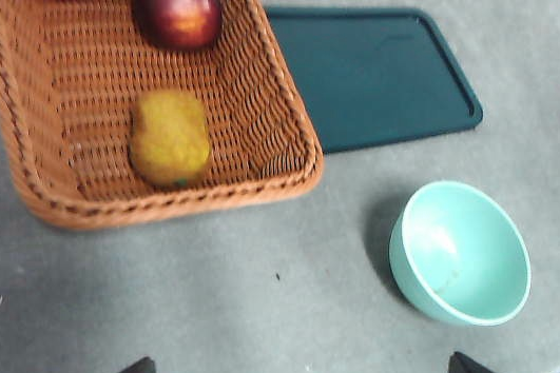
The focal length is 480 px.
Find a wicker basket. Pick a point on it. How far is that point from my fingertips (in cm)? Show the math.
Where the fingertips would meet: at (307, 368), depth ≈ 12.3 cm
Wicker basket: at (70, 62), depth ≈ 36.0 cm
Ahead = object depth - fingertip depth = 36.0 - 12.3 = 23.7 cm
Right of the fingertips ≈ -17.6 cm
Down from the fingertips ≈ -17.3 cm
Straight-line distance = √(ahead² + right² + down²) = √(23.7² + (-17.6)² + (-17.3)²) = 34.2 cm
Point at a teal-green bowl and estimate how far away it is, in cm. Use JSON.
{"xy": [459, 255], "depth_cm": 44.6}
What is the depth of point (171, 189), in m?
0.33
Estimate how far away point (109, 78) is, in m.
0.37
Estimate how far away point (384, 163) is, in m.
0.46
